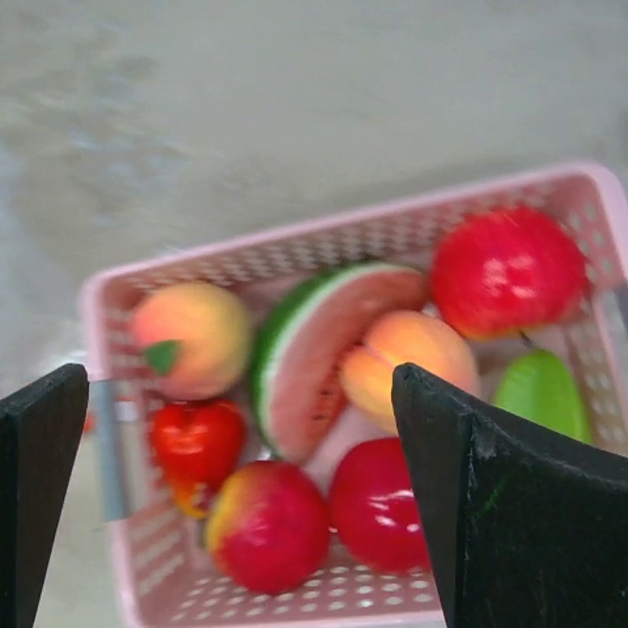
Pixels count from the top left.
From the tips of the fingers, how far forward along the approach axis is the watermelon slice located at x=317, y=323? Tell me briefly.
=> 104 mm or so.
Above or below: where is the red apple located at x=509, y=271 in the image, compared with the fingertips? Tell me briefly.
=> In the image, the red apple located at x=509, y=271 is above the fingertips.
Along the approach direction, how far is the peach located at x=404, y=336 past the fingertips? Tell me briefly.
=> Looks like 86 mm.
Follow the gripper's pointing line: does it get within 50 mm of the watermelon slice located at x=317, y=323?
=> No
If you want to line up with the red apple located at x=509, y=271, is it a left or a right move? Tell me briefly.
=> From what I can see, right.
